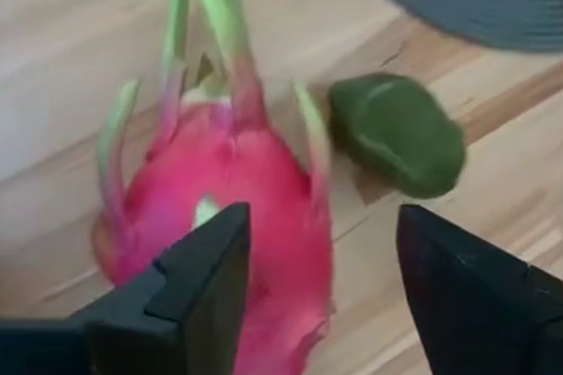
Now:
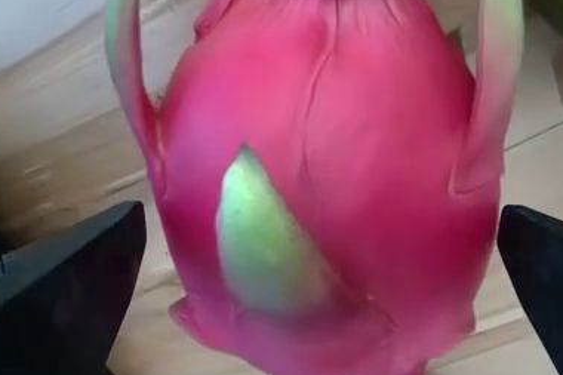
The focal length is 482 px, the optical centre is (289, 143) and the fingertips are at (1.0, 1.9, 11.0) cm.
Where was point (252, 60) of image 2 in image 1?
[195, 165]
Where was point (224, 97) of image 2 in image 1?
[179, 186]
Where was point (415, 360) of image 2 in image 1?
[299, 337]
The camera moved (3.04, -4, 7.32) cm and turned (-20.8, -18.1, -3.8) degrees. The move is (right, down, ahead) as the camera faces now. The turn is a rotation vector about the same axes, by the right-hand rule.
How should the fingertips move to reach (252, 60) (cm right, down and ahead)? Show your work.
Match in image 1: (195, 165)
Lens distortion: small
With the camera's turn undone = (195, 165) rotated by (20.8, 18.1, 3.8) degrees = (354, -17)
Parallax in x = 354 - 252 = 102 px
Pixels from centre = 354 - 289 = 65 px
Depth = (focal length · move right - pixels from centre · move ahead) / parallax = (482 · 3.04 - 65 · 7.32) / 102 = (1465.28 - 475.8) / 102 = 989.48 / 102 = 9.7 cm
Right of the camera = (x - centre x) · depth / focal length = (252 - 289) · 9.7 / 482 = -0.7 cm
Down from the camera = (y - centre y) · depth / focal length = (60 - 143) · 9.7 / 482 = -1.7 cm
Offset = (right, down, depth) - fingertips = (-0.7, -1.7, 9.7) - (1.0, 1.9, 11.0) = (-1.7, -3.6, -1.3) cm
Between the fingers? no
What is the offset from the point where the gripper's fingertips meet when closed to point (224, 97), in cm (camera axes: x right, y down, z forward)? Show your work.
Match in image 1: (179, 186)
Lens distortion: small
With the camera's turn undone = (179, 186) rotated by (20.8, 18.1, 3.8) degrees = (337, 5)
Parallax in x = 337 - 224 = 113 px
Pixels from centre = 337 - 289 = 48 px
Depth = (focal length · move right - pixels from centre · move ahead) / parallax = (482 · 3.04 - 48 · 7.32) / 113 = (1465.28 - 351.36) / 113 = 1113.92 / 113 = 9.9 cm
Right of the camera = (x - centre x) · depth / focal length = (224 - 289) · 9.9 / 482 = -1.3 cm
Down from the camera = (y - centre y) · depth / focal length = (97 - 143) · 9.9 / 482 = -0.9 cm
Offset = (right, down, depth) - fingertips = (-1.3, -0.9, 9.9) - (1.0, 1.9, 11.0) = (-2.3, -2.8, -1.1) cm
Between the fingers? no
